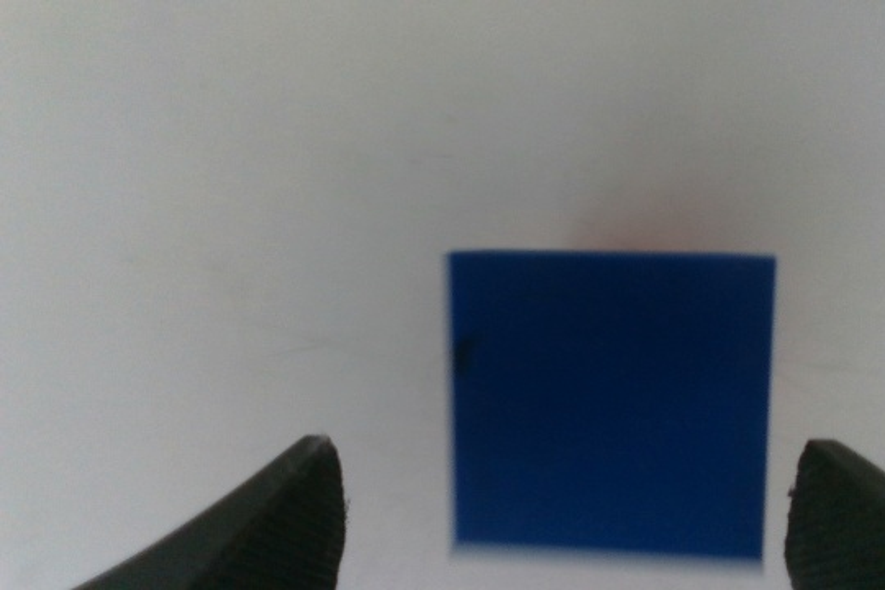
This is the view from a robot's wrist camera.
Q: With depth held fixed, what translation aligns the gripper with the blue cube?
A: 0.011 meters to the right / 0.016 meters up
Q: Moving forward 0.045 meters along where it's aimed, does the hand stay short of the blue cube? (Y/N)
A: N
